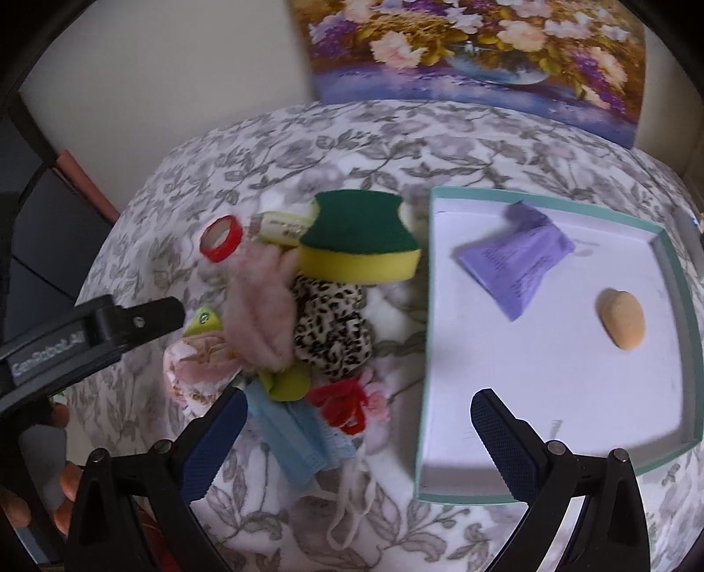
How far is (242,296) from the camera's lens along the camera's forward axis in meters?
0.166

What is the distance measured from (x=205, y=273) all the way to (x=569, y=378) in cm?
36.3

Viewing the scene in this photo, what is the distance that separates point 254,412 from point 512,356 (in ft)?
0.620

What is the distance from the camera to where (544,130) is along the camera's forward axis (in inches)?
10.43

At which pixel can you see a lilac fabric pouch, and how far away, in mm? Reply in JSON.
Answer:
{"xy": [517, 262], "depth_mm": 171}

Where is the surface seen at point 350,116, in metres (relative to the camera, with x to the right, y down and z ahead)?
(-0.009, -0.308, 0.352)

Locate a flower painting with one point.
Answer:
(480,53)

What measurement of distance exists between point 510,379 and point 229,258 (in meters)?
0.289

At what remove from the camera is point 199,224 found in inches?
12.48

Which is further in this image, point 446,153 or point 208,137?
point 208,137

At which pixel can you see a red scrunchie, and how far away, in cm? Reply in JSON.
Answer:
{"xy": [341, 403], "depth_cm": 14.6}

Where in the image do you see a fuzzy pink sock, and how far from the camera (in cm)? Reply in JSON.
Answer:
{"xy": [260, 308], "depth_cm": 15.9}

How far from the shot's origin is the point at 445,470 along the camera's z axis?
15.0cm

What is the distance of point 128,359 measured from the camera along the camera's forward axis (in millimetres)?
253

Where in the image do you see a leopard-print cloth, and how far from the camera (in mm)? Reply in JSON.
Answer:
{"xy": [332, 328], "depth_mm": 165}

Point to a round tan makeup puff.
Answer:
(621, 324)

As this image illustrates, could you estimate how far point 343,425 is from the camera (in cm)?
15.4

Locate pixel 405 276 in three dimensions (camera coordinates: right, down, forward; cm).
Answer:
(3.2, -2.3, 17.7)

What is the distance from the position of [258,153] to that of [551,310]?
44.3 centimetres

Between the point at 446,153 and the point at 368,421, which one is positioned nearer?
the point at 368,421

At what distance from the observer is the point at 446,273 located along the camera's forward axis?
0.674 feet

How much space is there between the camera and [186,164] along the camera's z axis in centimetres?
44.4

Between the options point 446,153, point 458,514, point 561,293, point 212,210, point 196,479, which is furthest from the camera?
point 212,210
